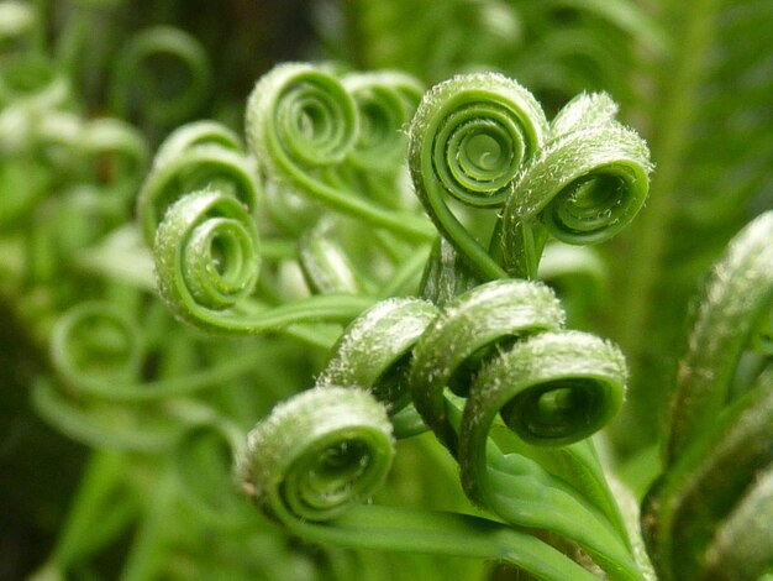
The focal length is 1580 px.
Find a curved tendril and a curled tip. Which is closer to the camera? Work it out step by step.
Curved tendril: pixel (227, 270), depth ~ 21.1 cm
Curled tip: pixel (474, 341), depth ~ 17.3 cm
Compare the depths: 17.3 < 21.1
Closer to the camera: curled tip
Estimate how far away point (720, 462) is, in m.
0.18
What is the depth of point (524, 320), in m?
0.17
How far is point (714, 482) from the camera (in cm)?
18.4
